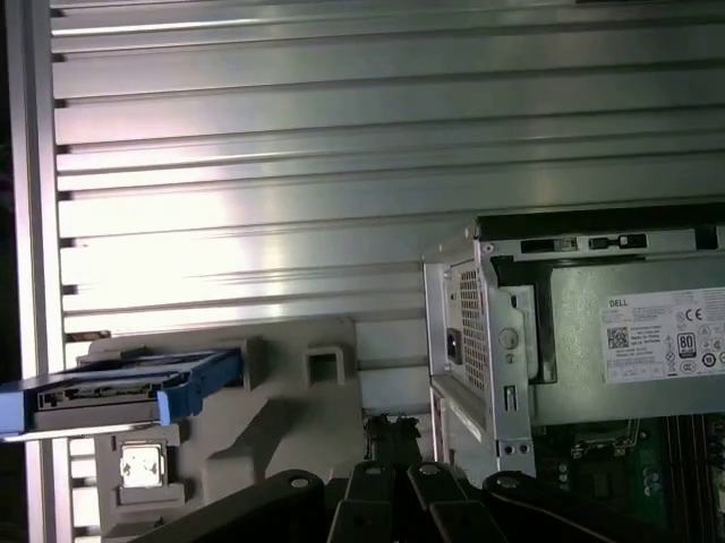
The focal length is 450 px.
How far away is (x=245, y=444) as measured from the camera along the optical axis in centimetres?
24.4

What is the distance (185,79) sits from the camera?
0.379 meters

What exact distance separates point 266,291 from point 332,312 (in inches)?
2.26

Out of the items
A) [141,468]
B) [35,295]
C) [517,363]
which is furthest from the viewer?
[35,295]

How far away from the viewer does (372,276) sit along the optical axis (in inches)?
14.71

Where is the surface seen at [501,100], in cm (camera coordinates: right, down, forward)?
(11.9, -15.2, 38.1)

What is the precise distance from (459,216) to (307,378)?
0.594ft

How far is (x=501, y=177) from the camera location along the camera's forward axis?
1.242ft

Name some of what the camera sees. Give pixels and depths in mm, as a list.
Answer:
- disk (114,390): 216 mm
- grey holder (284,420): 356 mm

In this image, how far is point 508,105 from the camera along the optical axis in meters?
0.381

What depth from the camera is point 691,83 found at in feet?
1.260

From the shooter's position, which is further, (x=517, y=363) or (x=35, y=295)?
(x=35, y=295)

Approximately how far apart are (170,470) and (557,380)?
303 millimetres

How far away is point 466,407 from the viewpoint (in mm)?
261

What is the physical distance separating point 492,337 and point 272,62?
30.8 cm

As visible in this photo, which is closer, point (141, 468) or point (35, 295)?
point (141, 468)

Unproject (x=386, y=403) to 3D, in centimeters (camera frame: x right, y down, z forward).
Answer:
(2.0, 10.4, 36.8)

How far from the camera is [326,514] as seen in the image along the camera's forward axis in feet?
0.341
